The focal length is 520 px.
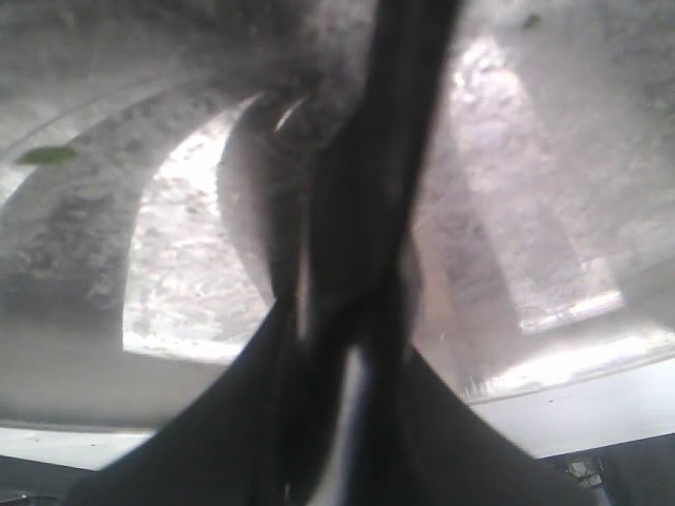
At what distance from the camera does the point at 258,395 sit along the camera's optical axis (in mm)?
79

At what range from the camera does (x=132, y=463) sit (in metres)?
0.06

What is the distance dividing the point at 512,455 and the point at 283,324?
0.176ft

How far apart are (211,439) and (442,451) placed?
0.03 metres

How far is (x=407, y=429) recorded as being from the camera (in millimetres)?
71

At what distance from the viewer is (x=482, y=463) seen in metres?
0.06

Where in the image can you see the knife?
[401, 127]

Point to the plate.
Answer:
[527,158]

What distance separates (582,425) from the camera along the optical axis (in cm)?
33.2

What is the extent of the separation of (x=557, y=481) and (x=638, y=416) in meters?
0.34

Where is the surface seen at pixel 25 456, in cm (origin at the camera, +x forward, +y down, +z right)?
(21.5, 9.3, -12.7)

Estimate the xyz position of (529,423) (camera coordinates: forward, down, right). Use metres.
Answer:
(0.308, 0.113, 0.114)

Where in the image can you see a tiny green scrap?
(45, 155)

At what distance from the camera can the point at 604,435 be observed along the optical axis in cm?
37.6

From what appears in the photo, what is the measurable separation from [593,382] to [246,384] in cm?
22.0

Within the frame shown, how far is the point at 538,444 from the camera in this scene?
1.208ft

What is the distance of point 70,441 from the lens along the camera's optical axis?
199 mm
